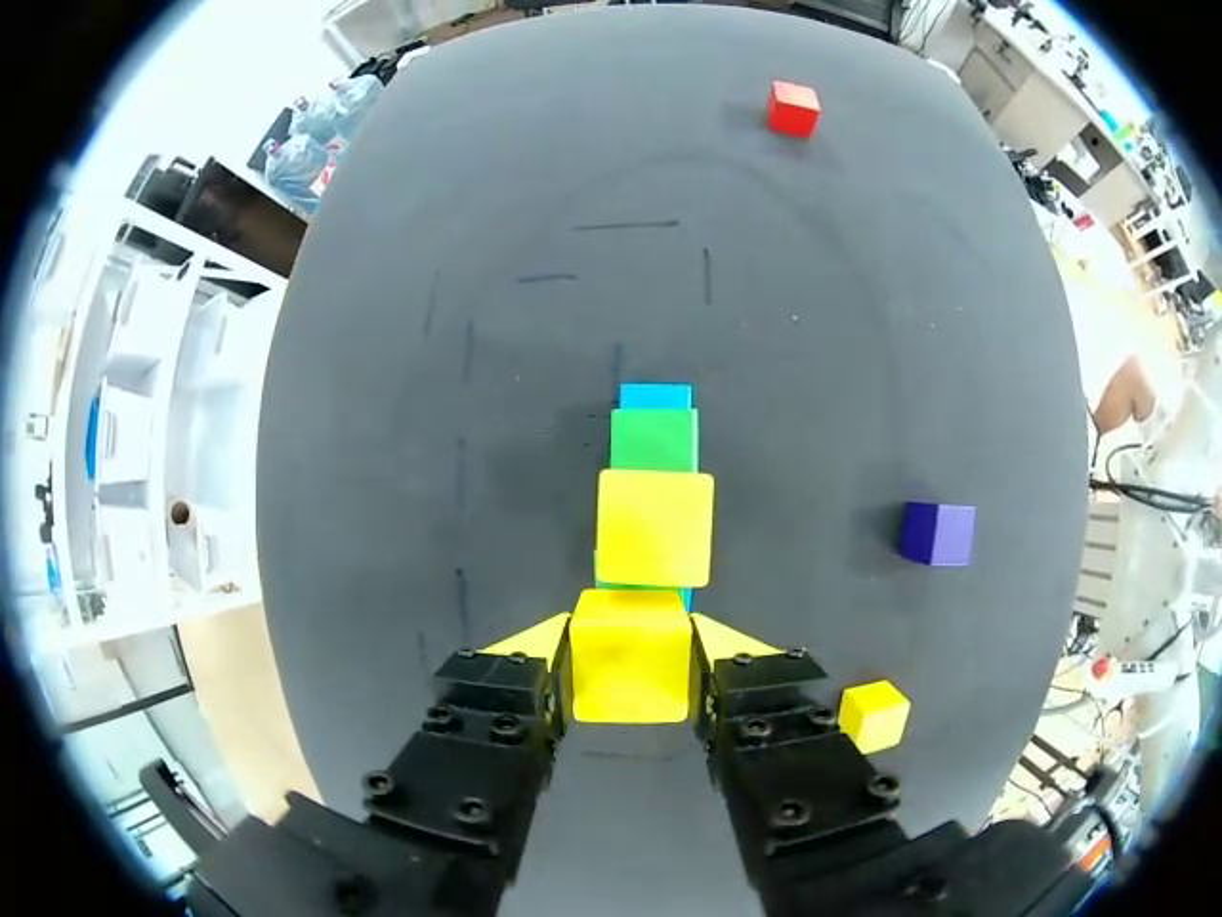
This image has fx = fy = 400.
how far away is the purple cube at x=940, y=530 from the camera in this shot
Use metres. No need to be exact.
approximately 0.15 metres
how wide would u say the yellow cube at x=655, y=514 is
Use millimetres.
approximately 29 millimetres
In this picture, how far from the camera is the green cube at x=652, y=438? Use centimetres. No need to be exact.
approximately 13 centimetres
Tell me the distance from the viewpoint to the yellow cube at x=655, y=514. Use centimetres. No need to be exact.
approximately 10 centimetres
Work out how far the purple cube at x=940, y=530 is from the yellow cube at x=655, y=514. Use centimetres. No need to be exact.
approximately 15 centimetres
